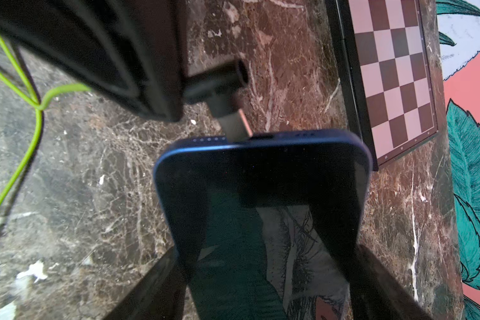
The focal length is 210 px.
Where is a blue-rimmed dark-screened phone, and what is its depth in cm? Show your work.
Position in the image: (262, 200)
Edges: (168, 225), (359, 223)
Size in the image = sqrt((359 - 168)^2 + (225 - 223)^2) = 191 px
Actual size: about 6.7 cm
Distance = focal length * actual size / size in the image = 210 * 6.7 / 191 = 7.4 cm
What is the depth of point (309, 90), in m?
0.230
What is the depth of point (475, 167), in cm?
38.4
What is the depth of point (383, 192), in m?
0.287
